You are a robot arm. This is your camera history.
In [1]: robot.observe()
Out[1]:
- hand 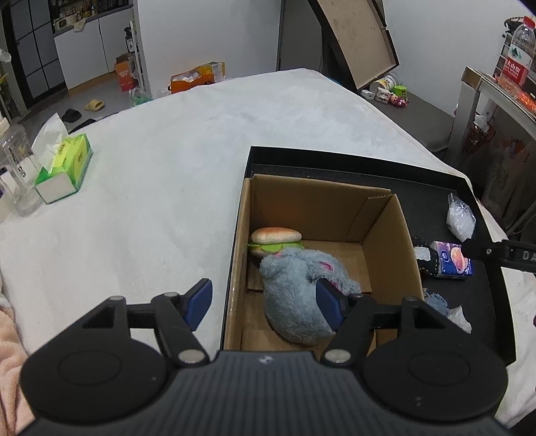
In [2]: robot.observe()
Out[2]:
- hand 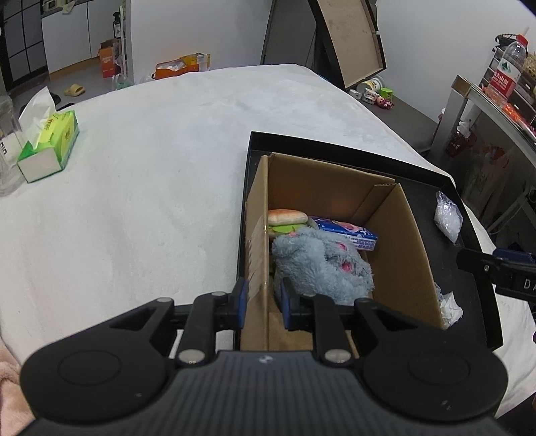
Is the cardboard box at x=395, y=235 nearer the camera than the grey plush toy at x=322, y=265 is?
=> no
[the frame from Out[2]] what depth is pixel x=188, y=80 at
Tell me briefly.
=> Pixel x=188, y=80 is at a depth of 53.7cm.
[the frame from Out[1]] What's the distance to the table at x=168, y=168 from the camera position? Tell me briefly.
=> The z-distance from the camera to the table at x=168, y=168 is 39.7cm.
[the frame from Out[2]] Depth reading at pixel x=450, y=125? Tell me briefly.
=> In camera coordinates, pixel x=450, y=125 has a depth of 47.3cm.
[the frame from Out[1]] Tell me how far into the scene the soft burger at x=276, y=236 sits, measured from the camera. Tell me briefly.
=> The distance between the lens and the soft burger at x=276, y=236 is 24.4cm.
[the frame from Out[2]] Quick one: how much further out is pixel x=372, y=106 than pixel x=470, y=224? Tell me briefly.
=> The difference in camera distance, pixel x=372, y=106 minus pixel x=470, y=224, is 36.1cm.
